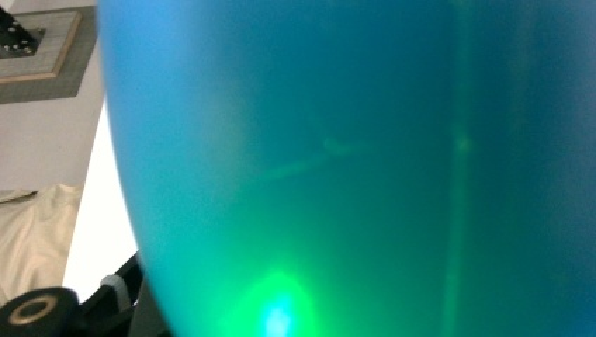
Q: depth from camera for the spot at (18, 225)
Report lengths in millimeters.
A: Approx. 330 mm.
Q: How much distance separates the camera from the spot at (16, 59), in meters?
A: Approx. 1.090 m.
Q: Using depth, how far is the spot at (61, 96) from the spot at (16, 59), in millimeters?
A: Approx. 273 mm.
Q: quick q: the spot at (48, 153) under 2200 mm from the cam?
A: Yes.
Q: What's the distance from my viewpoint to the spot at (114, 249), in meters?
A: Approx. 0.214 m.
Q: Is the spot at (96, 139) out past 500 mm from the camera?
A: No.
